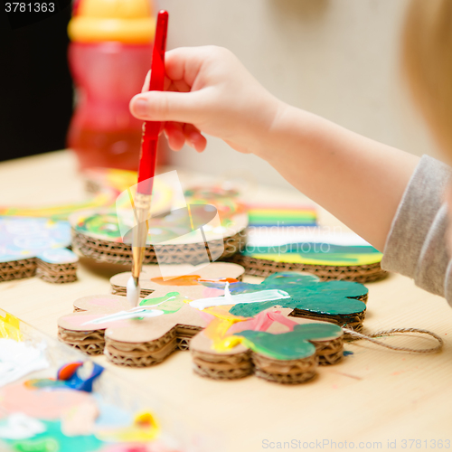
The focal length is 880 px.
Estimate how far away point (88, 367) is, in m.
0.425
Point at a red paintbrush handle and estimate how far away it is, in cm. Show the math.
Location: (154, 125)
Edge pixels: (145, 193), (163, 11)
Apparent span = √((163 − 145)² + (193 − 11)²) = 183 px
Real span ≈ 10.2 cm
Depth = focal length × real span ÷ apparent span = 880 × 10.2 ÷ 183 = 49.0 cm
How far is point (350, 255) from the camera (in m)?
0.574
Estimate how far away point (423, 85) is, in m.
0.343
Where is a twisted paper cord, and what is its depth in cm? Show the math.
Location: (395, 332)
Edge pixels: (343, 330), (443, 344)
Apparent span = √((443 − 343)² + (344 − 330)²) = 101 px
Real span ≈ 5.5 cm
Depth = focal length × real span ÷ apparent span = 880 × 5.5 ÷ 101 = 47.9 cm
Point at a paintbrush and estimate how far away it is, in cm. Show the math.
Location: (145, 164)
Edge pixels: (132, 306), (162, 10)
Apparent span = √((162 − 132)² + (306 − 10)²) = 298 px
Real span ≈ 16.4 cm
Depth = focal length × real span ÷ apparent span = 880 × 16.4 ÷ 298 = 48.4 cm
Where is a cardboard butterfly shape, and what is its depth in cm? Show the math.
Location: (221, 325)
Edge pixels: (61, 325), (364, 309)
Apparent span = √((364 − 61)² + (325 − 309)²) = 303 px
Real span ≈ 15.8 cm
Depth = focal length × real span ÷ apparent span = 880 × 15.8 ÷ 303 = 45.9 cm
